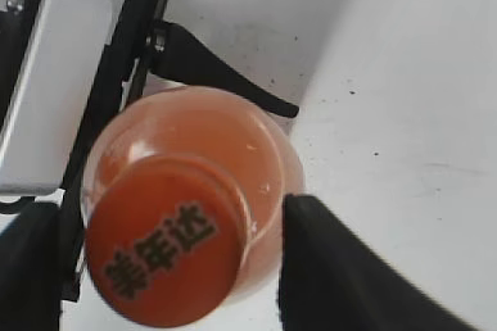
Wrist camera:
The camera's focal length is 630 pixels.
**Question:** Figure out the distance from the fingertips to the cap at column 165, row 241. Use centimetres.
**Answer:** 1.3 centimeters.

